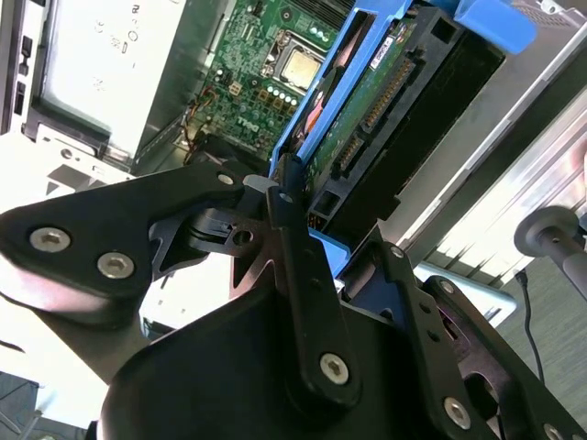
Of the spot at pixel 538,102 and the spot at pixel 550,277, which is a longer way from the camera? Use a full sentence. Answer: Out of the spot at pixel 538,102 and the spot at pixel 550,277, the one further from the camera is the spot at pixel 550,277.
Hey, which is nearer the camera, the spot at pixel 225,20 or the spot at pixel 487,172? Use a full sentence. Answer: Comparing how far the spot at pixel 225,20 and the spot at pixel 487,172 are from the camera, the nearer is the spot at pixel 487,172.
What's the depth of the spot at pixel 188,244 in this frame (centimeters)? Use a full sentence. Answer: The spot at pixel 188,244 is at a depth of 11.2 centimeters.
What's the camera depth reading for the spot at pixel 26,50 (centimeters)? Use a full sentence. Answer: From where the picture was taken, the spot at pixel 26,50 is about 24.7 centimeters away.
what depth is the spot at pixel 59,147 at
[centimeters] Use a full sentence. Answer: Measured from the camera, the spot at pixel 59,147 is 28.0 centimeters away.
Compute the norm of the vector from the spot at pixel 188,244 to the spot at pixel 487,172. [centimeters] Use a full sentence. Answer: The spot at pixel 487,172 lies at a distance from the spot at pixel 188,244 of about 24.8 centimeters.
